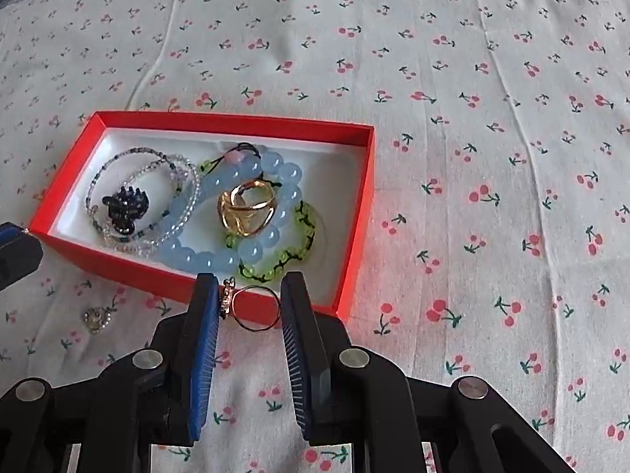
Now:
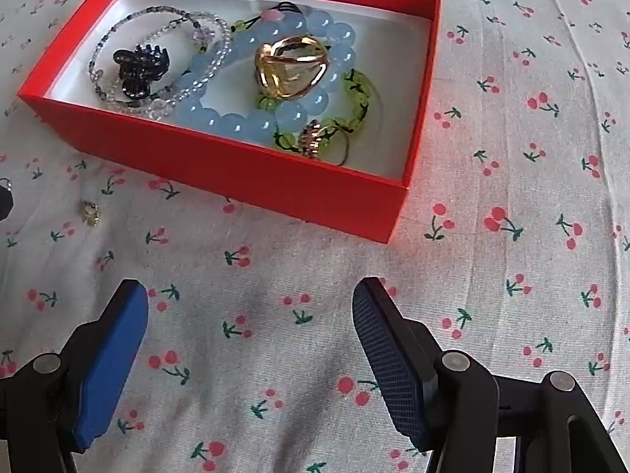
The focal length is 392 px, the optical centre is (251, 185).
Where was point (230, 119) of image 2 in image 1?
[203, 256]
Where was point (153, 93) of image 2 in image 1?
[139, 230]
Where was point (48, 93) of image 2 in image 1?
[53, 227]
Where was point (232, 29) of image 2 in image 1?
[201, 169]
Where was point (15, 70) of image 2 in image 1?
[20, 190]
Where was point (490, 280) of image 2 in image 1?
[431, 364]
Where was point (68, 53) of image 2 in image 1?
[67, 189]
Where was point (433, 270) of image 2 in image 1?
hidden
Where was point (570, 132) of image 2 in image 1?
[511, 217]
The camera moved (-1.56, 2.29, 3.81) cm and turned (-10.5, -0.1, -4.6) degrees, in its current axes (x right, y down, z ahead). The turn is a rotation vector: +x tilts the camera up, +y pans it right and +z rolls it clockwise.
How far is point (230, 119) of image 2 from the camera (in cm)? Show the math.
Match in image 1: (203, 256)
Lens distortion: small
With the camera's turn undone = (203, 256) rotated by (10.5, 0.1, 4.6) degrees = (202, 180)
Shift in y = 180 − 119 = 61 px
Pixels from centre = 180 − 185 = -5 px
Depth = (focal length × move down − pixels from centre × move ahead) / shift = (392 × 2.29 − (-5) × 3.81) / 61 = (897.68 − (-19.05)) / 61 = 916.73 / 61 = 15.0 cm
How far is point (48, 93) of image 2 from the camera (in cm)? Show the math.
Match in image 1: (53, 227)
Lens distortion: too large to triangulate
Depth ≈ 17.6 cm
